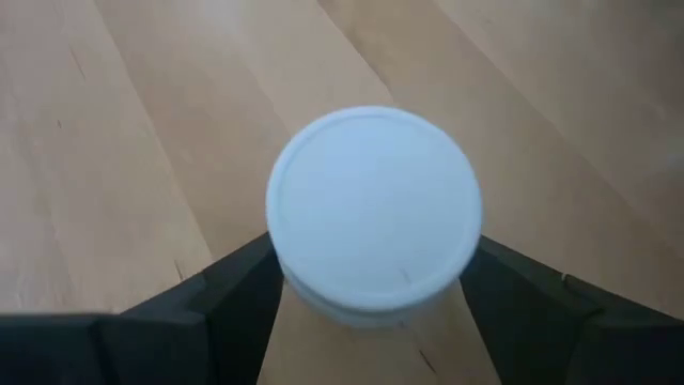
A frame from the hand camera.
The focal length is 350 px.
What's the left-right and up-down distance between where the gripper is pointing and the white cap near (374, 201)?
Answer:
Left: 0.3 cm, then up: 2.6 cm.
